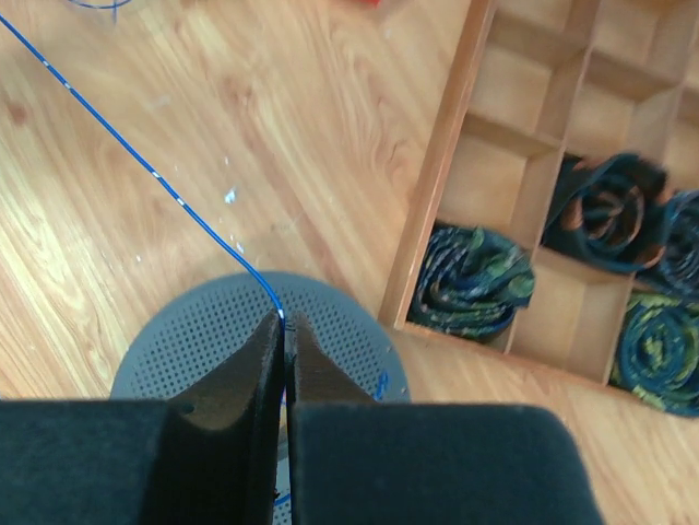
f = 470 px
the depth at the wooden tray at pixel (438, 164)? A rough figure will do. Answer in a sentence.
The wooden tray at pixel (438, 164) sits 14 inches from the camera.
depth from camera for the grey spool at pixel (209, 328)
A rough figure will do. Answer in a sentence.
The distance from the camera to the grey spool at pixel (209, 328) is 12 inches.
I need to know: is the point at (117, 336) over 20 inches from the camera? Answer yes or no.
no
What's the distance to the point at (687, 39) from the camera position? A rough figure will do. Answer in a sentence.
Relative to the camera, the point at (687, 39) sits at a depth of 16 inches.
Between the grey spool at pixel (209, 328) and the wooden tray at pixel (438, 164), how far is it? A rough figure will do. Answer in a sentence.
Between the wooden tray at pixel (438, 164) and the grey spool at pixel (209, 328), the distance is 8 inches.
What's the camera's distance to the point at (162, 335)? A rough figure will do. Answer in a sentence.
Looking through the camera, the point at (162, 335) is about 12 inches away.
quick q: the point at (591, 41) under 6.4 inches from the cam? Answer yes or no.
no
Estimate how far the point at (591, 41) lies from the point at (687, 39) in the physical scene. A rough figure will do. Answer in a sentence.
As the crow flies, the point at (687, 39) to the point at (591, 41) is 4 inches.
